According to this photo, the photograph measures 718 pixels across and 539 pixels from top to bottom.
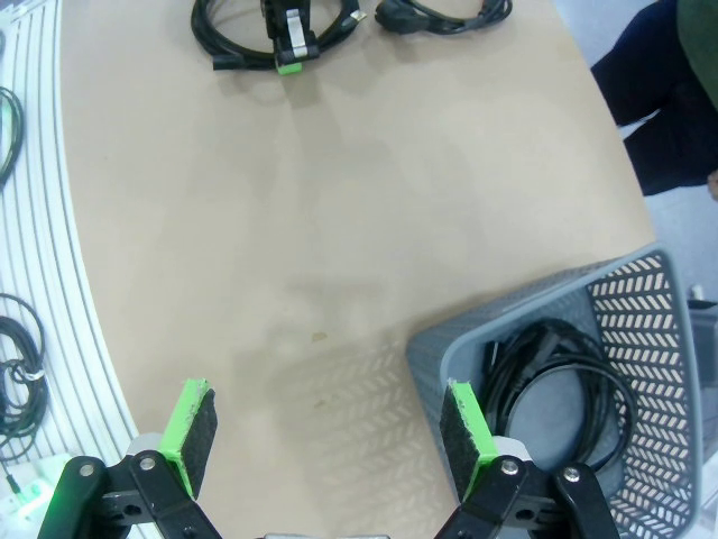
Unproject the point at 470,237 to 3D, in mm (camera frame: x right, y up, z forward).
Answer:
(103, 38, 366)

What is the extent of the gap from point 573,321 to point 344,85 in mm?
322

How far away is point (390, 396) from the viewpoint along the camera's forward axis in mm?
349

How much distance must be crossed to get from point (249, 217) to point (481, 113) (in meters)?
0.247

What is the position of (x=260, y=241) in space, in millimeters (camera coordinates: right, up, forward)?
(-84, 32, 342)

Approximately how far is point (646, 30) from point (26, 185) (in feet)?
3.601

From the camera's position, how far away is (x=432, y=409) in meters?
0.307

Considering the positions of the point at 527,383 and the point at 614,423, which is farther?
the point at 614,423

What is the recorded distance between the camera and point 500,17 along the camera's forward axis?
0.367m

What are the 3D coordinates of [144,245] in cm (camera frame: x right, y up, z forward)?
(-19.1, 3.0, 32.9)

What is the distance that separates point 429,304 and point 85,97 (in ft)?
1.333

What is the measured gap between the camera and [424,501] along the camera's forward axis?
1.141ft

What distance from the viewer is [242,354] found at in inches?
13.19

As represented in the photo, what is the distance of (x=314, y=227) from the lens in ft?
1.144

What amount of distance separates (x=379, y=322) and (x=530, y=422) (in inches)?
7.17

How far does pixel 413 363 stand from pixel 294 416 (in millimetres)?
112

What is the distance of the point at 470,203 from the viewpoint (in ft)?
1.208

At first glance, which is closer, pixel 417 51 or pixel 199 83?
pixel 199 83

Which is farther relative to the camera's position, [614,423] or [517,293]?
[614,423]

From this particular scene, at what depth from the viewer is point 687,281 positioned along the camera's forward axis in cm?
138.4

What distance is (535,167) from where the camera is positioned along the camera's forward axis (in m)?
0.380
